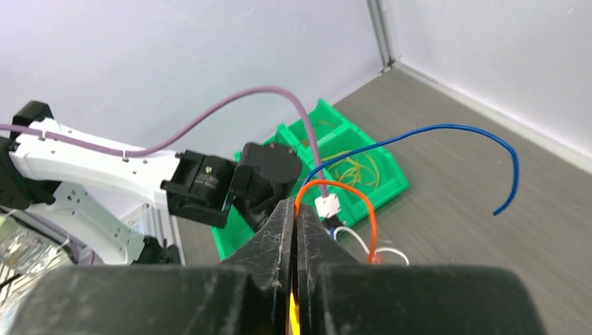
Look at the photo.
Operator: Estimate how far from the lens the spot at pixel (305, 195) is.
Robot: Approx. 71.5 cm
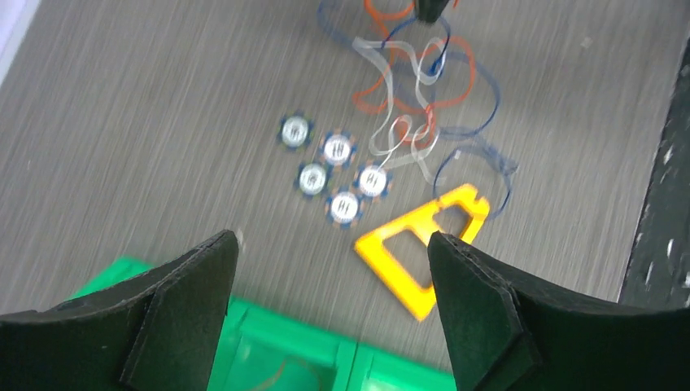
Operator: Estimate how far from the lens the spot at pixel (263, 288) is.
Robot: Approx. 35.8 cm
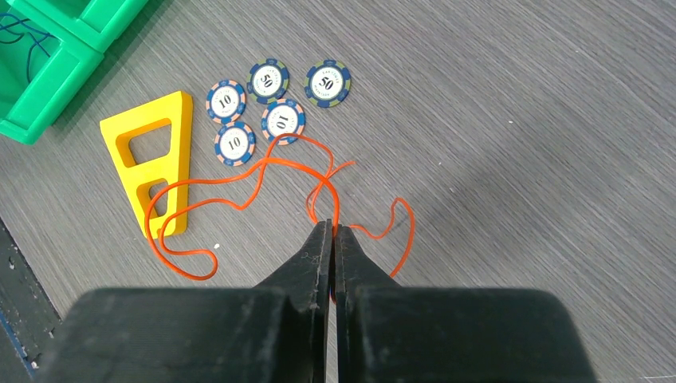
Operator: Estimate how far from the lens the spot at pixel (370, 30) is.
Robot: Approx. 28.2 cm
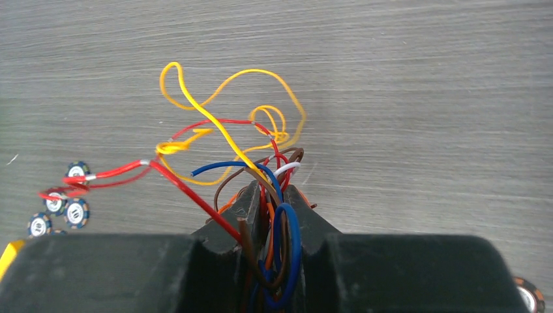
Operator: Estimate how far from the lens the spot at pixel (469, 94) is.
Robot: Approx. 25.7 cm
